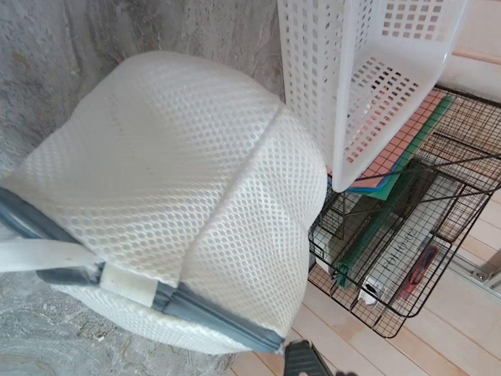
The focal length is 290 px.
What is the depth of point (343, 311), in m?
0.79
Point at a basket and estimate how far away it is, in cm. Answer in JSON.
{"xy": [384, 247], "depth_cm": 56.3}
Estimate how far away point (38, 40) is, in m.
0.16
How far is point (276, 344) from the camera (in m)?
0.16
